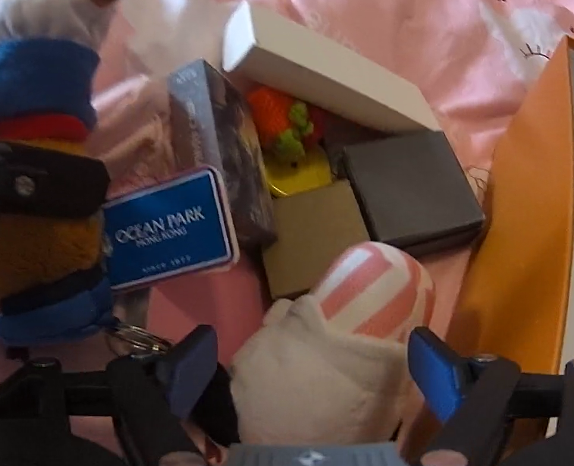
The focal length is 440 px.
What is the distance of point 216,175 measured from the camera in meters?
0.172

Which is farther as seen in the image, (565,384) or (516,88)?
(516,88)

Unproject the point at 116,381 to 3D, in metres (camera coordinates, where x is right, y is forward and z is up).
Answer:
(-0.033, 0.080, -0.029)

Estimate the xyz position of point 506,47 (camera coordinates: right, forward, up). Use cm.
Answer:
(19.7, 34.6, 16.8)

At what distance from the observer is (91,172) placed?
0.110m

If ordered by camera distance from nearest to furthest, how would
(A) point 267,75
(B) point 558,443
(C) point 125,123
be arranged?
1. (B) point 558,443
2. (C) point 125,123
3. (A) point 267,75

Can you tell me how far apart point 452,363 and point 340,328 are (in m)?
0.079

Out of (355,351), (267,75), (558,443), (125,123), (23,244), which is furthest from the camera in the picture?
(267,75)

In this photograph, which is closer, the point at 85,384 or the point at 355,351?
the point at 85,384

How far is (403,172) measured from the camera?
26.0cm

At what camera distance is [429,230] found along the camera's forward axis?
0.800ft

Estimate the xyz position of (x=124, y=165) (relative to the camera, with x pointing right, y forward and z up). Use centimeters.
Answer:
(-7.3, 19.0, 3.0)

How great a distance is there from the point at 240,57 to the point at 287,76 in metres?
0.028

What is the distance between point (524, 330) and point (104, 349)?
0.152 meters

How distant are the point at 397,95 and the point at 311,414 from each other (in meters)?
0.212

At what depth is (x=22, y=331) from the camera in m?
0.111

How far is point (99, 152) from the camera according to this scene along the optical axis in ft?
0.589

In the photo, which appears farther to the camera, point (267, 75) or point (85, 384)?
point (267, 75)

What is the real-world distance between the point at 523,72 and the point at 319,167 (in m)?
0.225

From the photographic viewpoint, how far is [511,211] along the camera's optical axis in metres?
0.216

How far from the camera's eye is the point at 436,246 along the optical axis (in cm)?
25.6

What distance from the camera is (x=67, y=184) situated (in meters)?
0.101

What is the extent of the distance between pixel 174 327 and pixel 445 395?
0.127 m
